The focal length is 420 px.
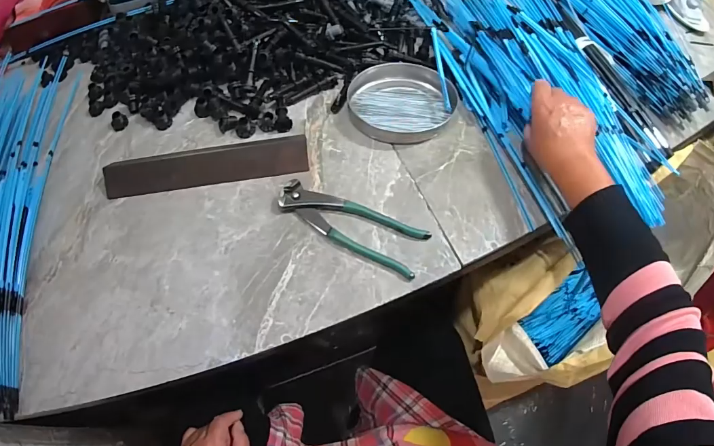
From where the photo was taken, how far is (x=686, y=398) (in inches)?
8.00

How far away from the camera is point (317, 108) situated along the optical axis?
1.650ft

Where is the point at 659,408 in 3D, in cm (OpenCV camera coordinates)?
(20.3, 14.0, 21.2)

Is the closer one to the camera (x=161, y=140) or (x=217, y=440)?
(x=217, y=440)

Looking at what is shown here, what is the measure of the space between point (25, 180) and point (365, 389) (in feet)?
1.873

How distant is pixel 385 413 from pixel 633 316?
39.3 cm

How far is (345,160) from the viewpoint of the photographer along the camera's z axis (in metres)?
0.473

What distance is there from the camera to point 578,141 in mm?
393

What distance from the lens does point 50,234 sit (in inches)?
15.48

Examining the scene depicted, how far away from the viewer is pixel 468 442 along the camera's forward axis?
48.1 centimetres

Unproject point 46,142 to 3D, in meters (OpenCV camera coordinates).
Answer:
(-0.414, -0.086, 0.433)

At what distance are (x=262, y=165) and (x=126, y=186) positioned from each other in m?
0.162

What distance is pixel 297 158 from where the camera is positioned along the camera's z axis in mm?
451

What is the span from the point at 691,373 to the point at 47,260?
0.627 m

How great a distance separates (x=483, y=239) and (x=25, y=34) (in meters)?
0.815

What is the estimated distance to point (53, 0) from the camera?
49.7cm

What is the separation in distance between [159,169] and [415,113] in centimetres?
31.6

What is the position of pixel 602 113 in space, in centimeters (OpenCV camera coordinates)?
(33.9, -14.3, 48.8)

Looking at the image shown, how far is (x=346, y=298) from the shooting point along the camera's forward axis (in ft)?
1.318
